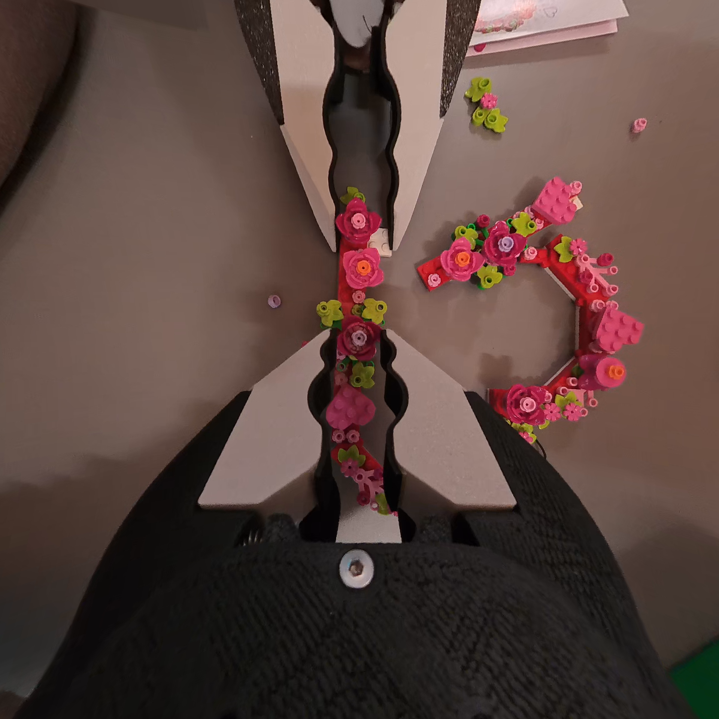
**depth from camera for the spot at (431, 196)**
The spot at (431, 196) appears at a camera distance of 7.6 in.

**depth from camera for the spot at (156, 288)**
The spot at (156, 288) appears at a camera distance of 7.3 in.

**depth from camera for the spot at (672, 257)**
The spot at (672, 257) appears at a camera distance of 7.6 in.

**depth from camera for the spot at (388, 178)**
The spot at (388, 178) appears at a camera distance of 7.6 in.

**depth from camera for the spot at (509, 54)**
The spot at (509, 54) appears at a camera distance of 7.8 in.

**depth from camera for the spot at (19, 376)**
The spot at (19, 376) appears at a camera distance of 7.1 in.

